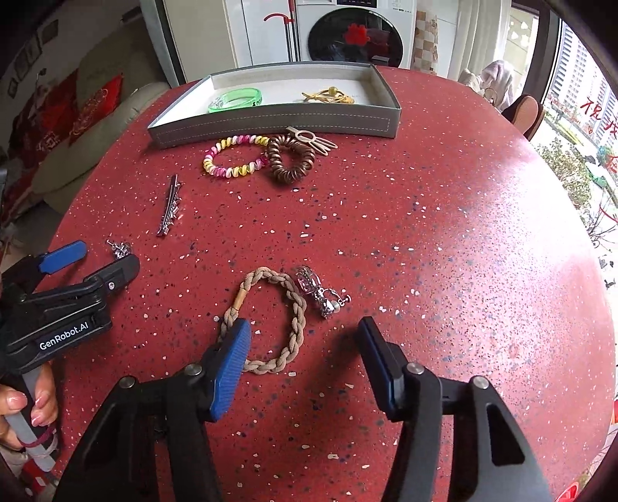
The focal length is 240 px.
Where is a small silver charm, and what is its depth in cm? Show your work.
Location: (309, 283)
Opposite edges: (302, 265), (339, 309)
Size in pixels = sqrt((339 - 302)^2 + (309 - 265)^2) = 57 px
True size ≈ 3.1 cm
Distance from the camera = focal length * true size / size in pixels = 240 * 3.1 / 57 = 13.1 cm
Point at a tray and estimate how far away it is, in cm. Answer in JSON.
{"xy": [185, 121], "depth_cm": 20.5}
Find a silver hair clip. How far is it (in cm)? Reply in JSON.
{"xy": [121, 250], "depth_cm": 16.0}
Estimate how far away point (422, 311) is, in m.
0.13
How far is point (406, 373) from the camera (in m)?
0.07
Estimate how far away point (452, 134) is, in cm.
22.2
